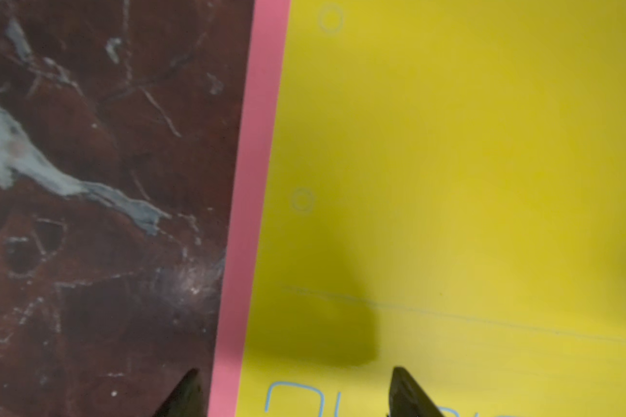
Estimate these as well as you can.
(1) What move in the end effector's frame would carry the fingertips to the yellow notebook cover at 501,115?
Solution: Right: 6.2 cm, then up: 6.5 cm, then forward: 3.5 cm.
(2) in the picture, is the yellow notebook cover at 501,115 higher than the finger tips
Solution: Yes.
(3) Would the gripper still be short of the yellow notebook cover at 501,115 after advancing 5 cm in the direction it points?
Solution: No.
